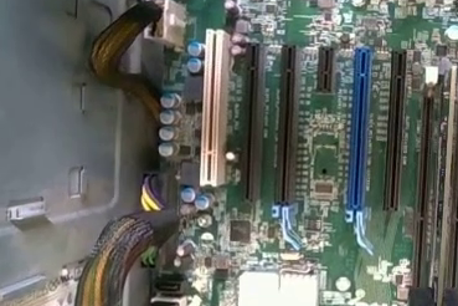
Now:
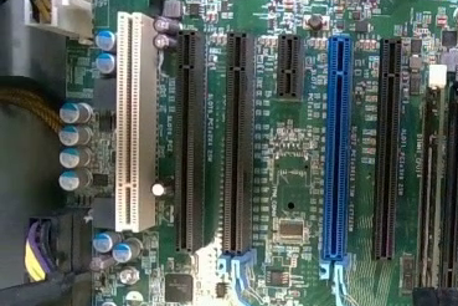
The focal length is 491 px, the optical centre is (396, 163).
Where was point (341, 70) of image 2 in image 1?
[364, 72]
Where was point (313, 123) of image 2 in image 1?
[342, 111]
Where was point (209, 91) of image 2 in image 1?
[266, 86]
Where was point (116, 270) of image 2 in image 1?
[194, 217]
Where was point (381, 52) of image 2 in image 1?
[392, 60]
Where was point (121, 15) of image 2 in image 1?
[208, 31]
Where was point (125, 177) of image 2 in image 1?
[208, 146]
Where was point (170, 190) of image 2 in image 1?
[236, 158]
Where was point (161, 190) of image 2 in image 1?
[232, 157]
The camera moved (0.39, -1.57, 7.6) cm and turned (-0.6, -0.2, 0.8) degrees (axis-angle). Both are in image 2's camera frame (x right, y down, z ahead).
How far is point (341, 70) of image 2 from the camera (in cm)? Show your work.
In image 1: (364, 72)
Lens distortion: small
Corrected for the turn = (364, 72) rotated by (0.6, 0.2, -0.8) degrees = (364, 67)
Disparity in x = 364 - 341 = 23 px
Pixels from centre = 364 - 396 = -32 px
Depth = (focal length × move right - pixels from centre × move ahead) / disparity = (491 × 0.39 - (-32) × 7.6) / 23 = (191.49 - (-243.2)) / 23 = 434.69 / 23 = 18.9 cm
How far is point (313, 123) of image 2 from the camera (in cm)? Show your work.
In image 1: (342, 111)
Lens distortion: small
Corrected for the turn = (342, 111) rotated by (0.6, 0.2, -0.8) degrees = (343, 107)
Disparity in x = 343 - 313 = 30 px
Pixels from centre = 343 - 396 = -53 px
Depth = (focal length × move right - pixels from centre × move ahead) / disparity = (491 × 0.39 - (-53) × 7.6) / 30 = (191.49 - (-402.8)) / 30 = 594.29 / 30 = 19.8 cm
